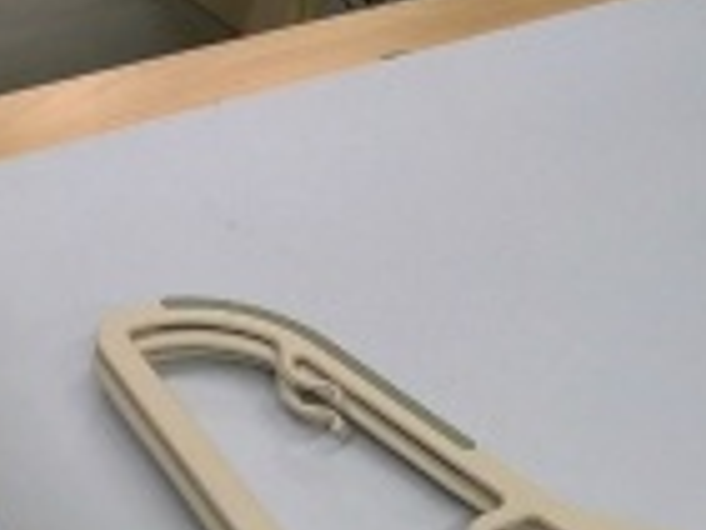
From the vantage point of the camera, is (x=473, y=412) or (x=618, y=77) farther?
(x=618, y=77)

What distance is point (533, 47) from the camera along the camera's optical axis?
63.2cm

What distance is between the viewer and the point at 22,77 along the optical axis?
1.807 m

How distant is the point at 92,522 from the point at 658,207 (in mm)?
299

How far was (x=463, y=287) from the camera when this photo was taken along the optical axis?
0.443 meters

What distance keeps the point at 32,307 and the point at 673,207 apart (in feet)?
0.936

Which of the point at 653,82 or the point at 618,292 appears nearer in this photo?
the point at 618,292

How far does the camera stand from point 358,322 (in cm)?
41.8

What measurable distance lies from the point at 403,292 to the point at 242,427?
100mm

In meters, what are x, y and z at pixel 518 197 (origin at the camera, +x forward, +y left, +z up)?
(0.500, -0.071, 0.030)

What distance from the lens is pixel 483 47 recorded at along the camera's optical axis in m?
0.626

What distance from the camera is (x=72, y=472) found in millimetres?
338

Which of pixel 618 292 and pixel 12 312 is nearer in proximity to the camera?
pixel 12 312

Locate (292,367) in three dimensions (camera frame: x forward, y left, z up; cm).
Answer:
(38.4, 2.2, -3.6)

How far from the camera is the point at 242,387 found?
381 mm

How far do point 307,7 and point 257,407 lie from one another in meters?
1.604

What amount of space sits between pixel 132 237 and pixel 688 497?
231mm

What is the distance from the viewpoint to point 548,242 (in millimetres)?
475

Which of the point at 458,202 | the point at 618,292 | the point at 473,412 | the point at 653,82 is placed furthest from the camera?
the point at 653,82

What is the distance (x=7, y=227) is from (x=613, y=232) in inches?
10.14

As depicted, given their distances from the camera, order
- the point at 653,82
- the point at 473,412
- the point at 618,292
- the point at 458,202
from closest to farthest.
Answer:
the point at 473,412 → the point at 618,292 → the point at 458,202 → the point at 653,82

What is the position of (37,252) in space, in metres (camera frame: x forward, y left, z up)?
(0.431, 0.129, 0.005)

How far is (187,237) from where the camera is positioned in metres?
0.451
